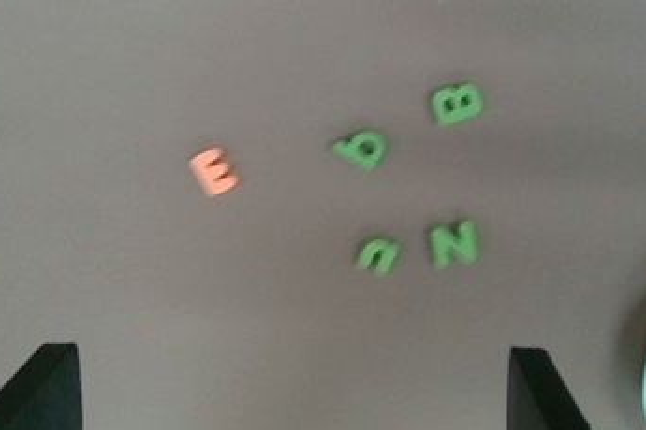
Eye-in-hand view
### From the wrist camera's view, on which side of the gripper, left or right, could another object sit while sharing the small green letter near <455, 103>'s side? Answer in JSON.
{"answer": "right"}

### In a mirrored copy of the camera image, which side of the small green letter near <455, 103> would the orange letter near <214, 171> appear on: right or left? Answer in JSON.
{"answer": "right"}

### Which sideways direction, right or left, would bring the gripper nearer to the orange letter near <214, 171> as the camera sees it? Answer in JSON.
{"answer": "left"}

